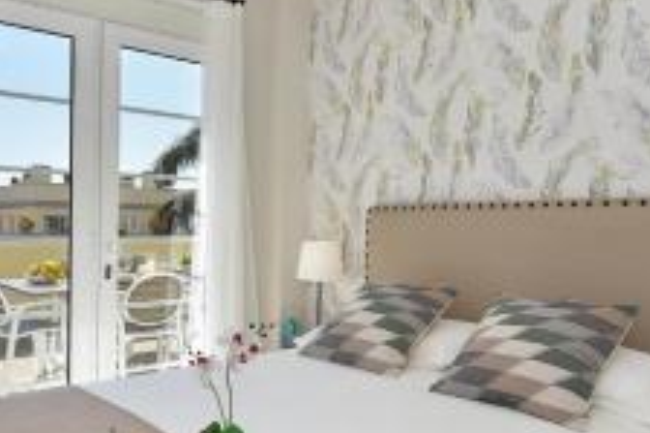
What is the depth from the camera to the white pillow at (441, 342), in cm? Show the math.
Edge pixels: (407, 368), (476, 322)
Real size across the line of sight ≈ 32.3 cm
Size in pixels = sqrt((476 - 407)^2 + (368 - 322)^2) = 83 px
Focal length ≈ 670 px
Distance = focal length * real size / size in pixels = 670 * 32.3 / 83 = 260.7 cm
